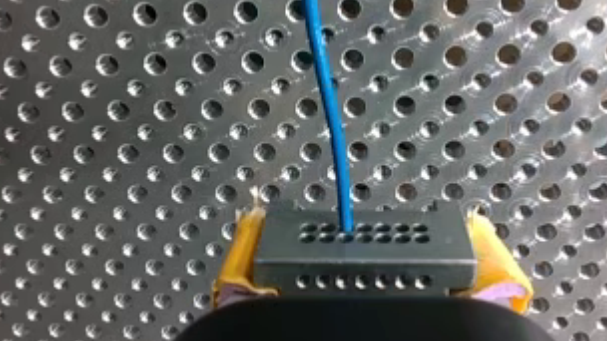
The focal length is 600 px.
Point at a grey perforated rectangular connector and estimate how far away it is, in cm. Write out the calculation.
Position in the image: (404, 256)
Edges: (258, 251), (472, 251)
Size in pixels = 472 − 258 = 214 px
Physical size ≈ 3.9 cm
Distance = focal length × physical size / size in pixels = 600 × 3.9 / 214 = 10.9 cm
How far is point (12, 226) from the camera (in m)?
0.28
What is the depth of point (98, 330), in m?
0.31
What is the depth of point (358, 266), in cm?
10.8
